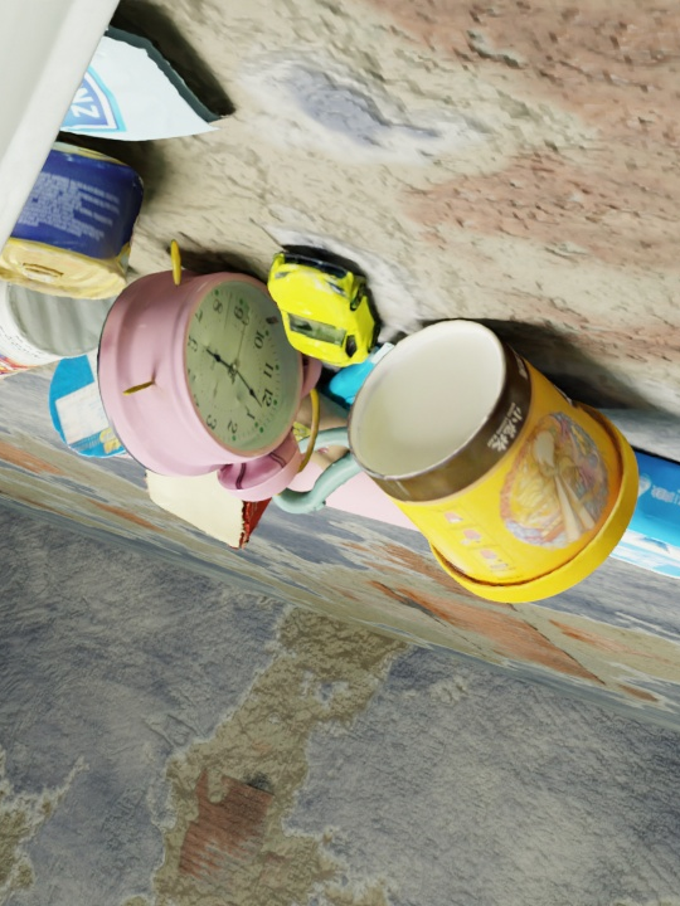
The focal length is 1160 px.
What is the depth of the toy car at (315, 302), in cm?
60.4
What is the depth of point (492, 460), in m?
0.542
